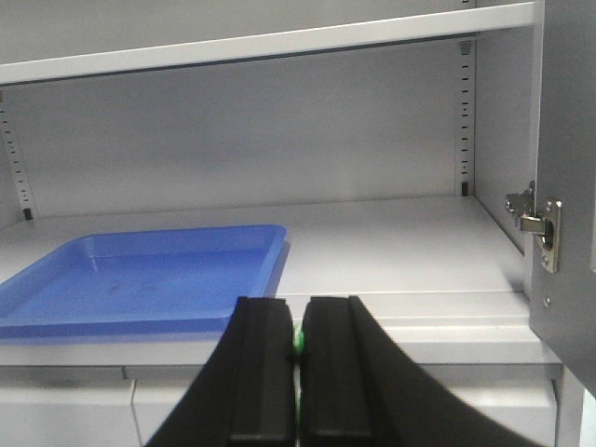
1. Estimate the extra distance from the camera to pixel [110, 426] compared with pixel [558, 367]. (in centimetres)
7.9 cm
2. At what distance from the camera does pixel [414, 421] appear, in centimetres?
6.6 cm
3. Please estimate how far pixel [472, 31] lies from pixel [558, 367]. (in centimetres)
31.2 cm
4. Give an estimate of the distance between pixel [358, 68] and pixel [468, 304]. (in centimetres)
46.1 cm
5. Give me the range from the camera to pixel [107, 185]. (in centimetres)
90.7 cm
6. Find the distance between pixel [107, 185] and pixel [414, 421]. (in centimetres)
92.9 cm
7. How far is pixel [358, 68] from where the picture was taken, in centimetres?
77.8 cm
